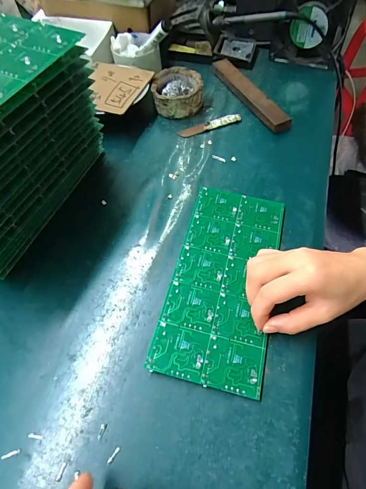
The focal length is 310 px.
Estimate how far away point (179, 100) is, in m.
0.475
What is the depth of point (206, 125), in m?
0.473
